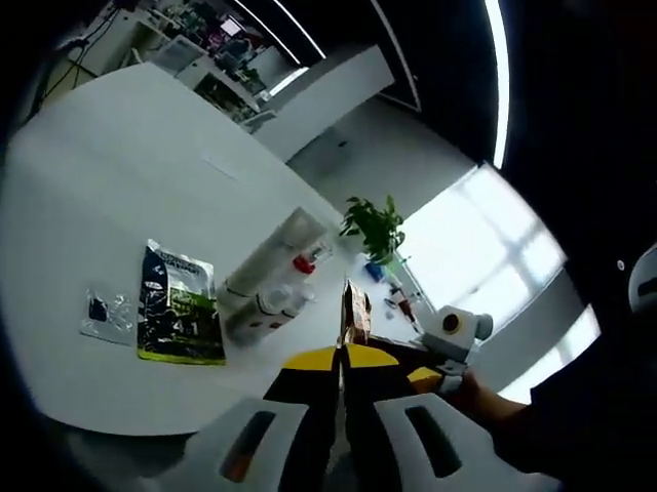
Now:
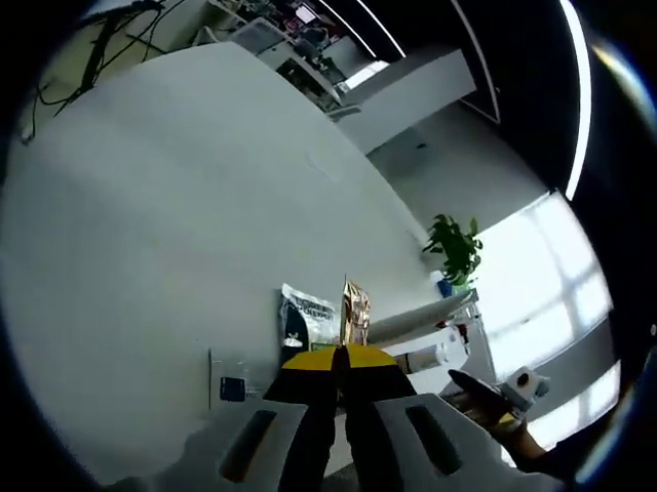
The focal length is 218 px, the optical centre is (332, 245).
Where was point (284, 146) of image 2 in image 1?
[176, 145]
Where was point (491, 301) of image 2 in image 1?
[430, 277]
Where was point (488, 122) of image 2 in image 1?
[408, 111]
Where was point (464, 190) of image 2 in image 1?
[389, 178]
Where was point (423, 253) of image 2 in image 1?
[340, 238]
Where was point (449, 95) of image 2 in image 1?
[367, 91]
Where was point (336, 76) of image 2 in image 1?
[257, 86]
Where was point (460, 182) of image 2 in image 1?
[384, 172]
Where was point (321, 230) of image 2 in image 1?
[200, 207]
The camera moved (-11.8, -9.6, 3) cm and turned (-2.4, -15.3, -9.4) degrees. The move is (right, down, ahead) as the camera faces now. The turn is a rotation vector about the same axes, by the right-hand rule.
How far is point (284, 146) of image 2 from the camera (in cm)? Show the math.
Match in image 1: (176, 145)
Lens distortion: too large to triangulate
Depth ~ 42.1 cm
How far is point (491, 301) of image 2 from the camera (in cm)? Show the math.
Match in image 1: (430, 277)
Lens distortion: too large to triangulate
Depth ~ 188.2 cm
